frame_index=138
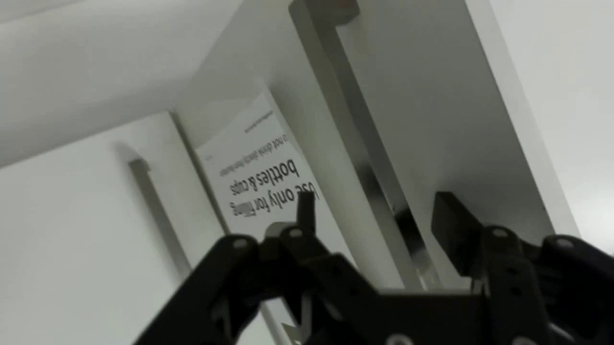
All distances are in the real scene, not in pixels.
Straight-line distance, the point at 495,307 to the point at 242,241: 74 millimeters.
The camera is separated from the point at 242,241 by 116 millimeters.
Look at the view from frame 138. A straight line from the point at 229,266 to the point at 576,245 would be 110 millimeters long.
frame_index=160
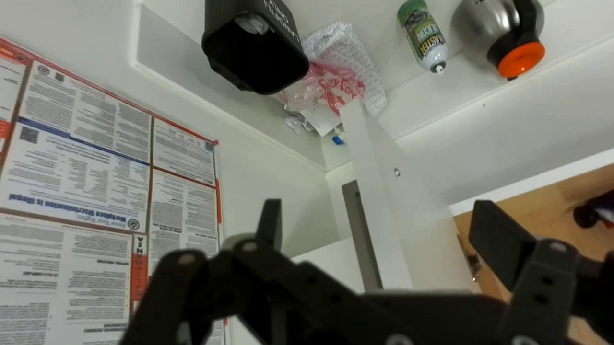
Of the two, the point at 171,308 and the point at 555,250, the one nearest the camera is the point at 171,308.
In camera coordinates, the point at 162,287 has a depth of 95 millimeters.
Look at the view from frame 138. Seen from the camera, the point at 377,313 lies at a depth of 77 millimeters.
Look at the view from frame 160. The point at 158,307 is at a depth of 88 millimeters.
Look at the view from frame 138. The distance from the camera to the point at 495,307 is 79 millimeters.
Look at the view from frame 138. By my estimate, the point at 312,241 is 118 millimeters from the camera.
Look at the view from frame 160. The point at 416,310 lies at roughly 90 millimeters from the camera.
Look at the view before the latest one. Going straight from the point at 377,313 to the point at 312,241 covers 44 millimeters.
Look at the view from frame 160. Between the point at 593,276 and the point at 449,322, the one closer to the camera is the point at 449,322.
